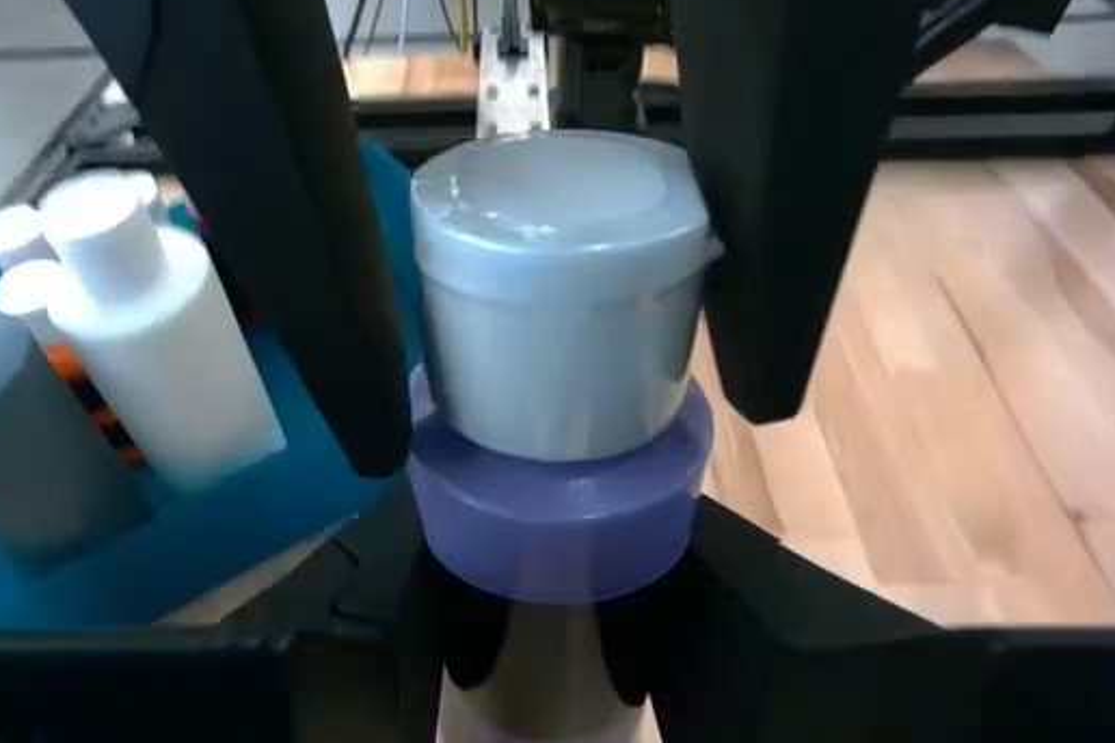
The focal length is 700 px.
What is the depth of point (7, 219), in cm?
30.0
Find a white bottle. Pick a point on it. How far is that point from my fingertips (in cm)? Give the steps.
Where the fingertips would meet: at (533, 483), depth ≈ 11.0 cm
White bottle: at (143, 318), depth ≈ 20.2 cm
Ahead = object depth - fingertip depth = 20.2 - 11.0 = 9.2 cm
Right of the fingertips ≈ -10.4 cm
Down from the fingertips ≈ -3.1 cm
Total distance = √(ahead² + right² + down²) = √(9.2² + (-10.4)² + (-3.1)²) = 14.2 cm
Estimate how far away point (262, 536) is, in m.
0.28
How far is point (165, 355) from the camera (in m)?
0.21
